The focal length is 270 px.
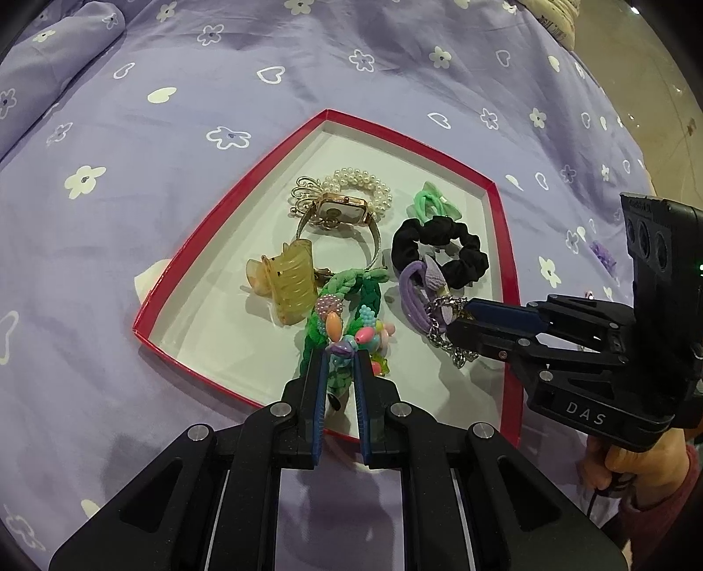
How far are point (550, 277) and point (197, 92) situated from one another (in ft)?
1.526

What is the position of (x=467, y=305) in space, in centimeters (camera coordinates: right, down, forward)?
(8.5, 1.1, 16.7)

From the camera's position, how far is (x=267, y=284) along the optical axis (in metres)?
0.139

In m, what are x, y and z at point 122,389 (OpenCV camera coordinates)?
(-0.109, 0.050, 0.097)

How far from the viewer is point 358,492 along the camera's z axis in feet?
0.349

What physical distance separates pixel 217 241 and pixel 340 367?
106mm

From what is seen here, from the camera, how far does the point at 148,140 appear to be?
176 mm

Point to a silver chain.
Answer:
(443, 338)

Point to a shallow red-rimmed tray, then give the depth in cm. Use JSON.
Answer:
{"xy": [227, 207], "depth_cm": 15.7}

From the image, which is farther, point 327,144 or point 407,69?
point 407,69

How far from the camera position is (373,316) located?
5.69 inches

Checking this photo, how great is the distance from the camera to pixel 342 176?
0.215 m

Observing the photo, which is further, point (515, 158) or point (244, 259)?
point (515, 158)

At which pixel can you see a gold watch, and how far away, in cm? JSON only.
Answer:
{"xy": [343, 211], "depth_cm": 18.3}

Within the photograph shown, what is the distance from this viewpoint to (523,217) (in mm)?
283

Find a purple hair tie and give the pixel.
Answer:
(417, 285)

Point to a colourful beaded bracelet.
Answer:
(352, 334)

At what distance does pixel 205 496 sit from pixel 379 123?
35.3cm

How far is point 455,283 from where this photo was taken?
179 mm

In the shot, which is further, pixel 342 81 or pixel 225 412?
pixel 342 81

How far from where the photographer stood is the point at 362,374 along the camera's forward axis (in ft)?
0.327

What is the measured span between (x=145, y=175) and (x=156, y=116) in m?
0.100

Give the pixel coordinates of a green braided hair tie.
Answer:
(348, 285)
